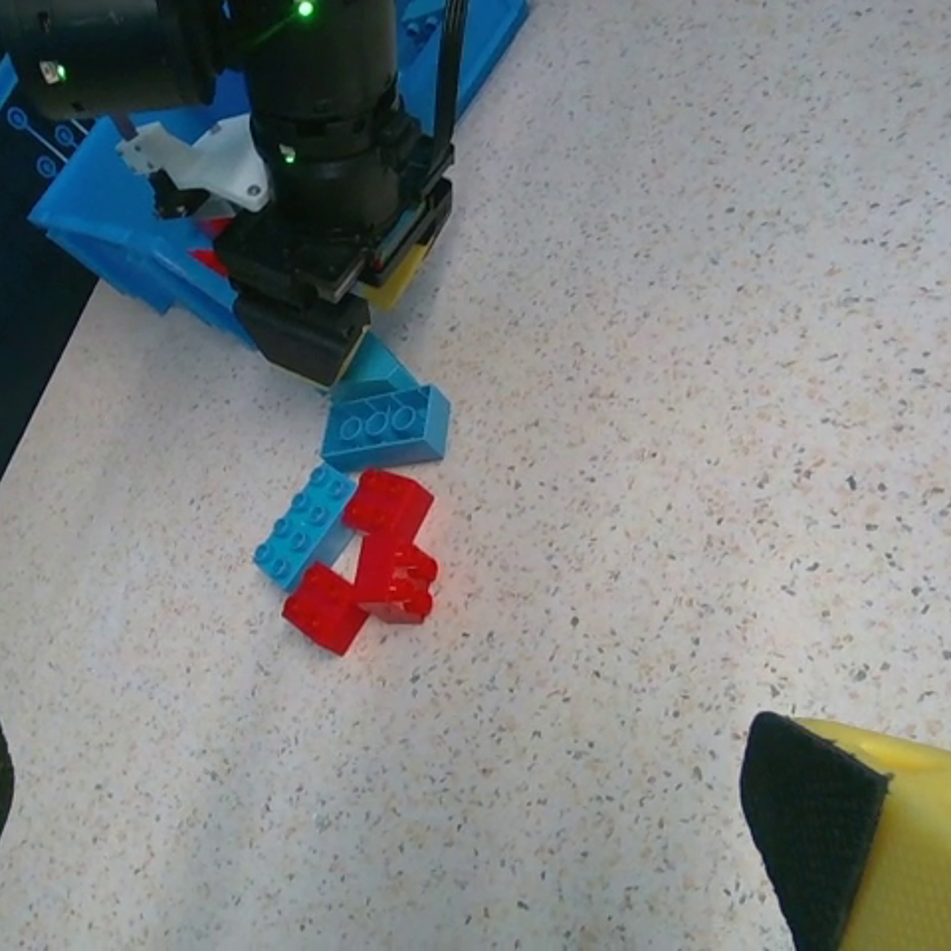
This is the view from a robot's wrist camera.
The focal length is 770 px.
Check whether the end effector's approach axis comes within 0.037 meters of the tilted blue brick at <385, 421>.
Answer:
No.
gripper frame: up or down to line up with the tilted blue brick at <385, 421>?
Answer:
Down.
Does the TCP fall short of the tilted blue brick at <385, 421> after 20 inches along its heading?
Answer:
No.
